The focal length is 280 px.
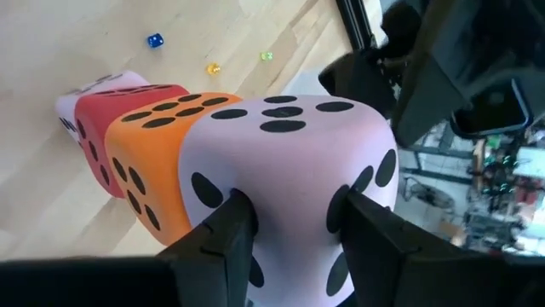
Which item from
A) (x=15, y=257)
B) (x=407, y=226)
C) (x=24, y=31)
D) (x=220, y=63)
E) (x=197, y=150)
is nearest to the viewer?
(x=407, y=226)

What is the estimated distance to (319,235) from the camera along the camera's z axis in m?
0.090

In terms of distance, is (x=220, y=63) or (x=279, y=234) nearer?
(x=279, y=234)

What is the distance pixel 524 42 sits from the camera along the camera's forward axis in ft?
0.442

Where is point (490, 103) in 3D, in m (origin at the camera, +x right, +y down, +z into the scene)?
(0.125, -0.027, 0.156)

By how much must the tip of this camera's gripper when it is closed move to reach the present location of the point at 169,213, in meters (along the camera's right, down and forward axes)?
(-0.060, 0.011, 0.024)

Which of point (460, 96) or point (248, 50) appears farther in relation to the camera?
point (248, 50)

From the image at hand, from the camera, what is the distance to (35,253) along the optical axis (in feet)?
0.949

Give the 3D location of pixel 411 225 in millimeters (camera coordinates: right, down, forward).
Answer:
(37, 20, 73)

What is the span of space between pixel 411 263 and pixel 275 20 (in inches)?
18.92

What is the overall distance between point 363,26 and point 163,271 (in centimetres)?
70.3

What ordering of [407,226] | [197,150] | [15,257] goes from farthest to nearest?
[15,257] > [197,150] > [407,226]

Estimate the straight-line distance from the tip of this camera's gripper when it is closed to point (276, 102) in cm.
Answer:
4.6

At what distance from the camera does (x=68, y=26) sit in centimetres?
27.7

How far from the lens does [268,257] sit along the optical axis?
0.096m

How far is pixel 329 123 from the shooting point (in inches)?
3.90

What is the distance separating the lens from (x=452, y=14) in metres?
0.132

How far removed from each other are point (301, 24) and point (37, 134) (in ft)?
1.438

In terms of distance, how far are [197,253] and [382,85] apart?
0.186 metres

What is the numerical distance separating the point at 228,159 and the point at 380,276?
56 millimetres

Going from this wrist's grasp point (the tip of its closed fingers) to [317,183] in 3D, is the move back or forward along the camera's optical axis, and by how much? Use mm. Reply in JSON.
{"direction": "back", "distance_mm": 24}

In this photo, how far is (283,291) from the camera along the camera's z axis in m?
0.098

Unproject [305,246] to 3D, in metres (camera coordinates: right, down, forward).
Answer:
(0.011, 0.031, 0.090)

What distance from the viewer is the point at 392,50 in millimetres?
206

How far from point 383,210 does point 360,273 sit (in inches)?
0.79

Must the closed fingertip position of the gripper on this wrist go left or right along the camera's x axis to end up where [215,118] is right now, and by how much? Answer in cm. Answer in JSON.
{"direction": "left", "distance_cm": 3.3}

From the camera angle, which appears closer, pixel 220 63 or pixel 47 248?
pixel 47 248
